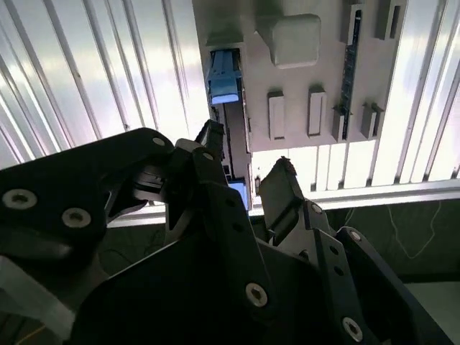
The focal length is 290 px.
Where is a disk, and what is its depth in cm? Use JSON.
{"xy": [224, 83], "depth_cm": 17.8}
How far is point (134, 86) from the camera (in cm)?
33.5
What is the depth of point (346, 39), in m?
0.28
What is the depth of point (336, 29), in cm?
29.4
